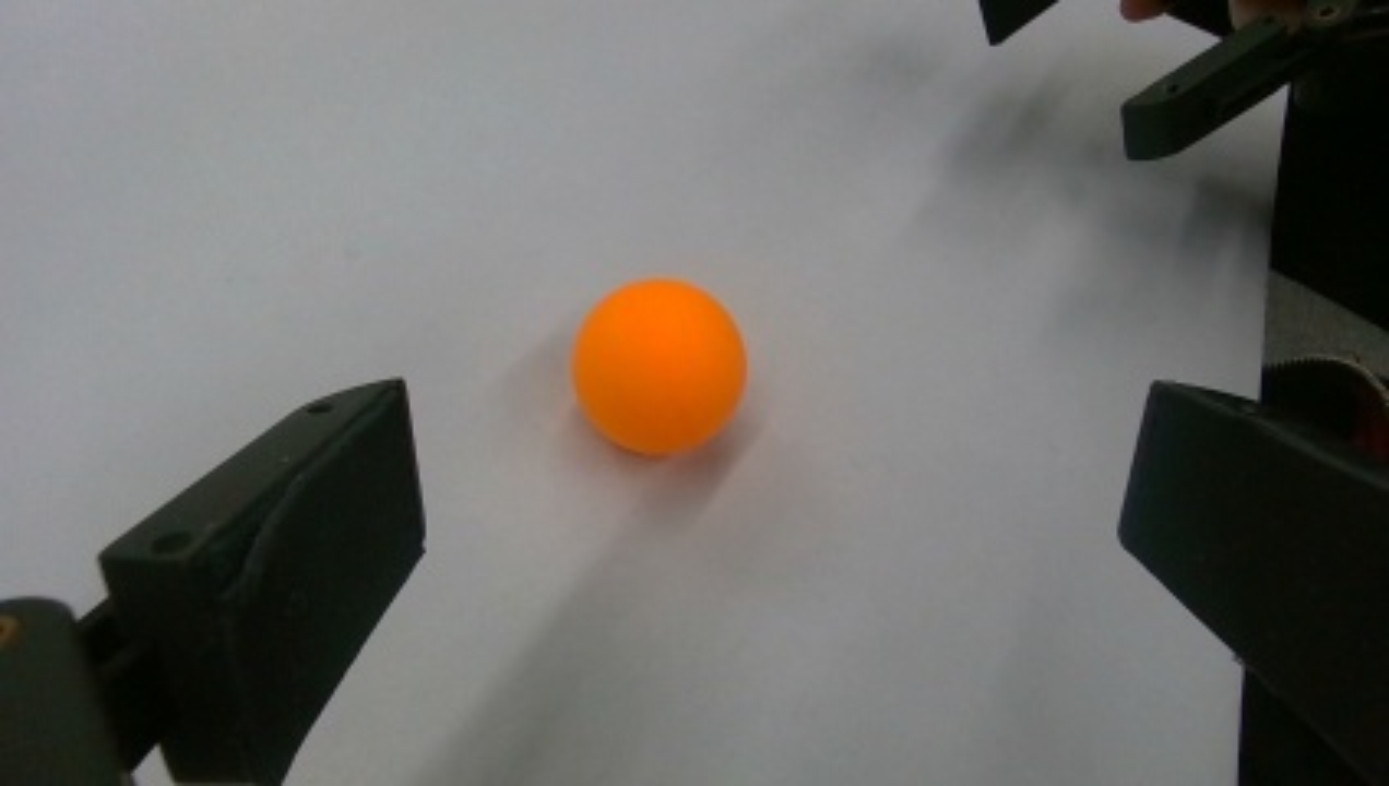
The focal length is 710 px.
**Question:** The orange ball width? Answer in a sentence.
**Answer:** The orange ball is roughly 0.038 m across.

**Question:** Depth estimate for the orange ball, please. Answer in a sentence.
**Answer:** The orange ball appears at a camera distance of 0.150 m.

